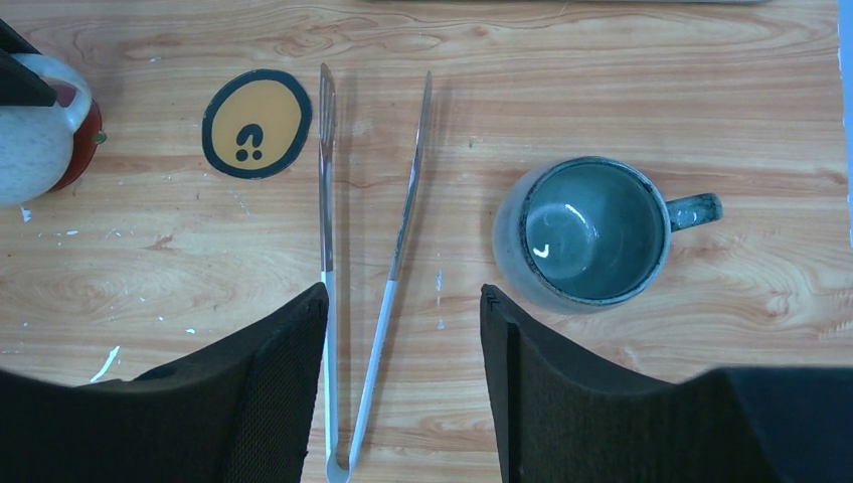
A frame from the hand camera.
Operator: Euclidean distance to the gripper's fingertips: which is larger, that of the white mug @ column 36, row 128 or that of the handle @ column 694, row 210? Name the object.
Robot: white mug
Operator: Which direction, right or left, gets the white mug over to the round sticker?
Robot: right
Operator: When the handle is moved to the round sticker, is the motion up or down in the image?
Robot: up
